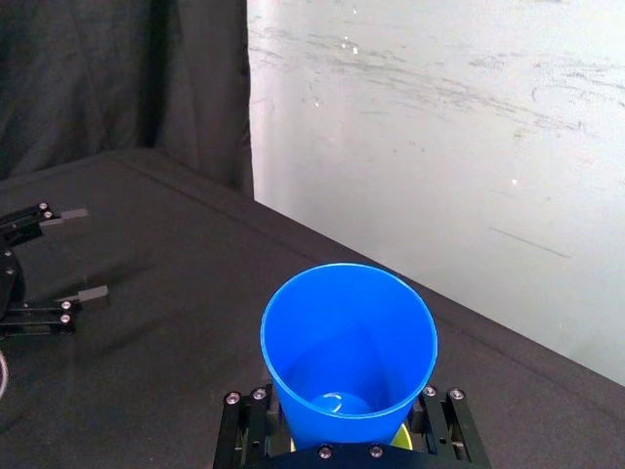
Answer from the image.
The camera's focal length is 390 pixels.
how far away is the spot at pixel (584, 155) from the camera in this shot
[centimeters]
roughly 50.6 centimeters
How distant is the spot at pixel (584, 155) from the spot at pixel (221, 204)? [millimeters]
roughly 507 millimeters
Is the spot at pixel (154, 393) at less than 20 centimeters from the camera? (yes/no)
no
